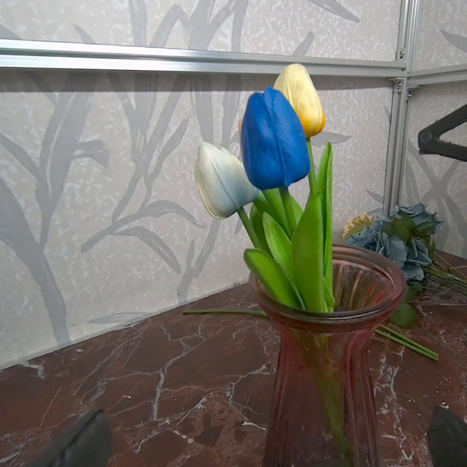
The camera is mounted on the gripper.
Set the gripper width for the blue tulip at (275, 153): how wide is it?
I'd say 0.029 meters.
